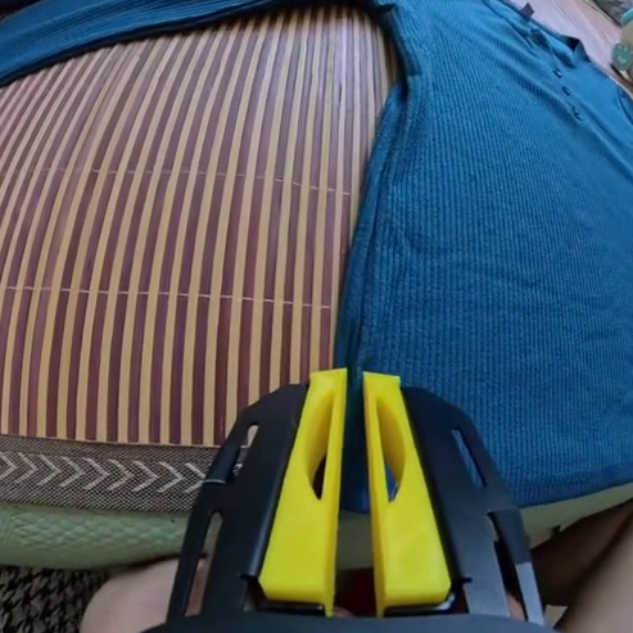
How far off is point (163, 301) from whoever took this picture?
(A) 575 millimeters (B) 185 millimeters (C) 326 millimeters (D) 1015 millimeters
(B)
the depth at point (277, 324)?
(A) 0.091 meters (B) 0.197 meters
(B)
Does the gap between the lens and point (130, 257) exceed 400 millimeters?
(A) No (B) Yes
(A)
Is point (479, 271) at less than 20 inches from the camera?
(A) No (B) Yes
(B)
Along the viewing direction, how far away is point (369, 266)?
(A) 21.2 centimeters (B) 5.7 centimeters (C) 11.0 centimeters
(A)
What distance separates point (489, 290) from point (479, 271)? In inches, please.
0.6 inches.
